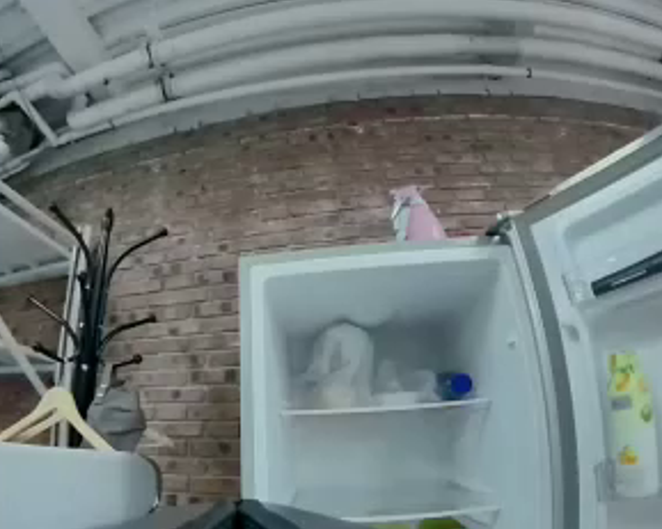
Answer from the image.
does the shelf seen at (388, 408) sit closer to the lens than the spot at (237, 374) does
Yep
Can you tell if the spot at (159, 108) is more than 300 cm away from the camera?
Nope
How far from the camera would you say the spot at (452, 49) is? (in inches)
52.6 in.
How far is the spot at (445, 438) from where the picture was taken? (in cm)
I'd say 83.5 cm.
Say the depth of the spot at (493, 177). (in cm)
Somewhere near 133.7 cm.
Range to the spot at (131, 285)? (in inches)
Its depth is about 43.7 in.
